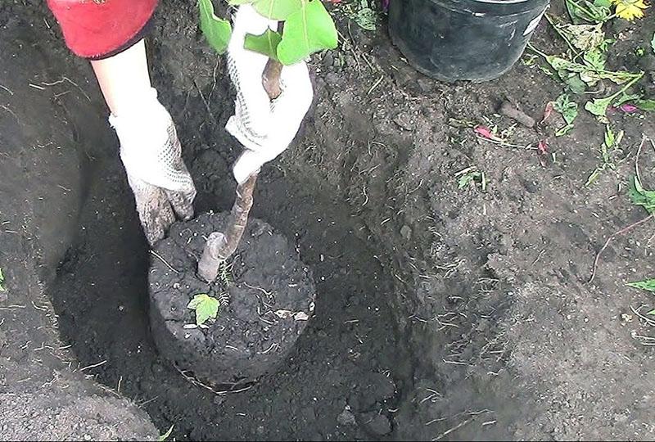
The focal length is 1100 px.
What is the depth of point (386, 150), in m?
1.482
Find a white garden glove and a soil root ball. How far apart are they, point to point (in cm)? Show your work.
White garden glove: at (155, 165), depth ~ 133.0 cm
Soil root ball: at (241, 295), depth ~ 138.0 cm
Gap across the image ~ 19.0 cm
Depth gap = 138.0 - 133.0 = 5.0 cm
Total distance = sqrt(gap across the image**2 + depth gap**2) = sqrt(19.0**2 + 5.0**2) = 19.6 cm
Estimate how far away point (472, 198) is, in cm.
142.3
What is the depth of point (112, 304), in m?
1.496
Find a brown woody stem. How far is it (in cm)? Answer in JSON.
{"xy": [241, 200], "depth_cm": 122.3}
